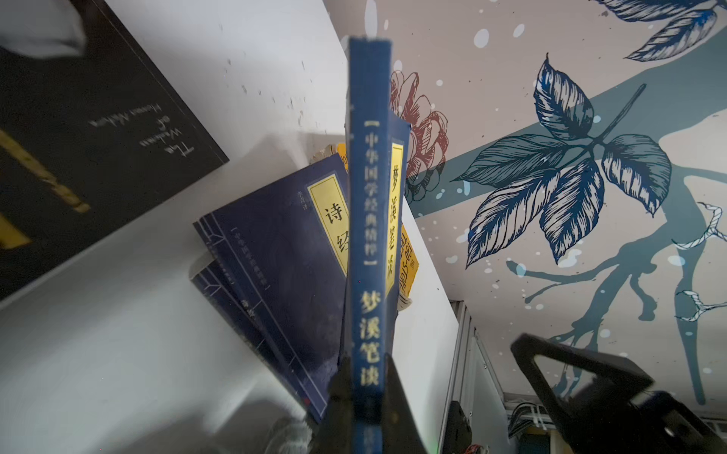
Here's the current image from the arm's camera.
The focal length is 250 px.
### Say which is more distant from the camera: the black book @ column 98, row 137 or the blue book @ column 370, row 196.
black book

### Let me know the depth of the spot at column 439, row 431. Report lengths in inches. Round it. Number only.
15

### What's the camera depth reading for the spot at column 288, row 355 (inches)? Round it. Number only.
7

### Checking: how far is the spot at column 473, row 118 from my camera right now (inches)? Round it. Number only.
18

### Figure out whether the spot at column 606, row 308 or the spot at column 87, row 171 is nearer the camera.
spot at column 87, row 171

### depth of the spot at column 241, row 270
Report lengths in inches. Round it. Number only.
7

